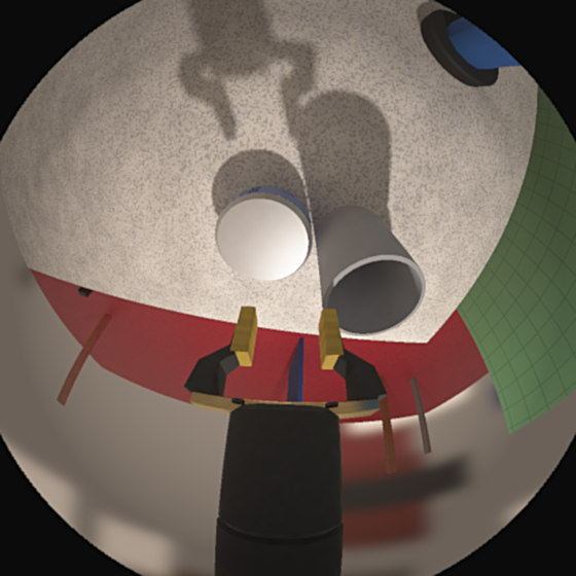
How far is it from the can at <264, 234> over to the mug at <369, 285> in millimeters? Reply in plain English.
approx 107 mm
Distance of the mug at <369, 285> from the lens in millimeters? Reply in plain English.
It's 179 mm away.
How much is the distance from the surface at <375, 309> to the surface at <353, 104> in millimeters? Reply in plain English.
Close to 174 mm.
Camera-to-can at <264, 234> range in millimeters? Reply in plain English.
Depth: 156 mm.
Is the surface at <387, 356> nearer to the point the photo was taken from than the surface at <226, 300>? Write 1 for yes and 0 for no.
0
